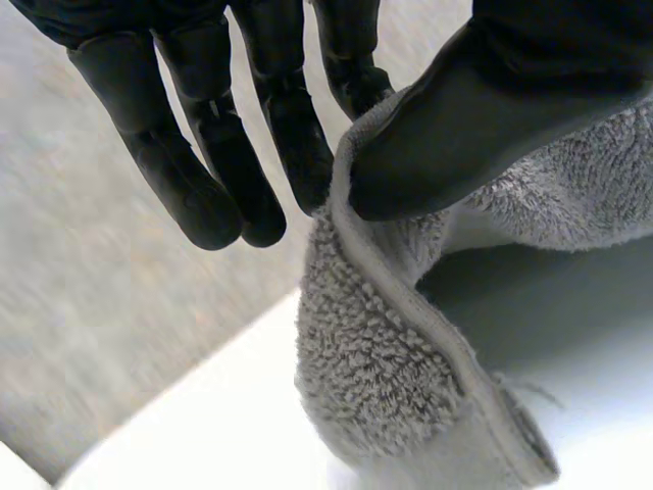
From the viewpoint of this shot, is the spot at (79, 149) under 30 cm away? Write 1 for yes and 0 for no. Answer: 0
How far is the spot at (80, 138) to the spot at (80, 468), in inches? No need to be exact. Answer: 16 in
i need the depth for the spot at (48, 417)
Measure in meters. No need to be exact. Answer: 0.51 m
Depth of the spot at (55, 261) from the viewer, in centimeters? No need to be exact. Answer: 50 cm
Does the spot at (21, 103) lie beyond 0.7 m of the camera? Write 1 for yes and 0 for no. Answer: 0
